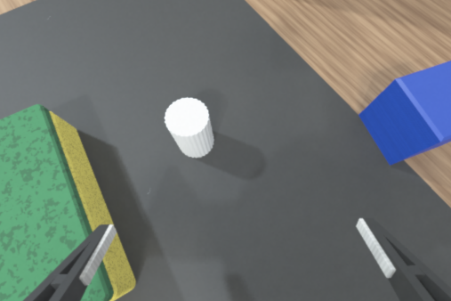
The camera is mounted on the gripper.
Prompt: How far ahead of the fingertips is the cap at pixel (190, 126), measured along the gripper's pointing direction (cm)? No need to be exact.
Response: 5

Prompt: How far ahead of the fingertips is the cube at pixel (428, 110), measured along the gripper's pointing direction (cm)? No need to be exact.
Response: 5

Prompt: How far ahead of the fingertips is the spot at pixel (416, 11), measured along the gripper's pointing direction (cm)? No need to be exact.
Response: 17

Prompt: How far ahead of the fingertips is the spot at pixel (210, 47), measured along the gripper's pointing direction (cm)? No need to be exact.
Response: 14

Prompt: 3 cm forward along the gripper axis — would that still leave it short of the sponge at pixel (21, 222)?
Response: No

